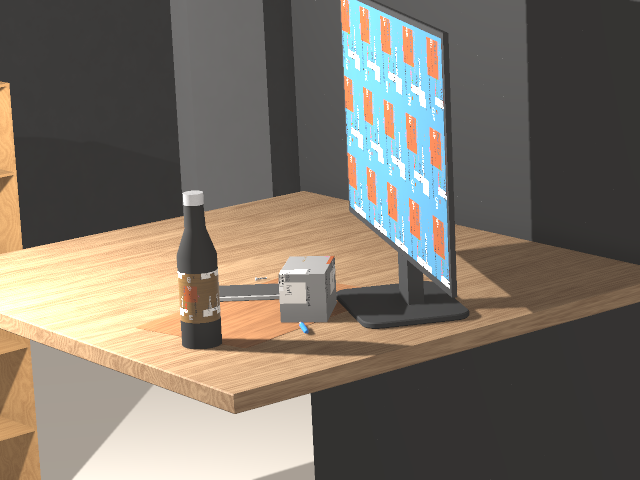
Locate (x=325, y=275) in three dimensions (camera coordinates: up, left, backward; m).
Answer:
(-0.054, -0.008, -3.360)

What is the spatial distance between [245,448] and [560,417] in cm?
126.2

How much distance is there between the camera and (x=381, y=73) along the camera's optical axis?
3397 millimetres

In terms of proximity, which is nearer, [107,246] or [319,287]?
[319,287]

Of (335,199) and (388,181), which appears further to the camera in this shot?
(335,199)

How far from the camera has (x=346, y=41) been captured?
3605mm

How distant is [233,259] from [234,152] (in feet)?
5.324

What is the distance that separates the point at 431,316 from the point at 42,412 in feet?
7.034

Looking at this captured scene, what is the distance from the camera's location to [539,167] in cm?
377.9

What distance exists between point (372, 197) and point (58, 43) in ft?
9.661

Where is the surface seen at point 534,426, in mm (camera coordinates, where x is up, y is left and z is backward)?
(-331, -381, -3910)

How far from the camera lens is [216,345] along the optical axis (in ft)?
10.724

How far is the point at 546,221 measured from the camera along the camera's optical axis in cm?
378.9

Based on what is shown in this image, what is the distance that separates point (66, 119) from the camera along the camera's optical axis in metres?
6.370

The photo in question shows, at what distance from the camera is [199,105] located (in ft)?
17.444

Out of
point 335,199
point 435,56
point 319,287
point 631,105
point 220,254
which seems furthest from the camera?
point 335,199

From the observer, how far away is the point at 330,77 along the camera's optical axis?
165.25 inches
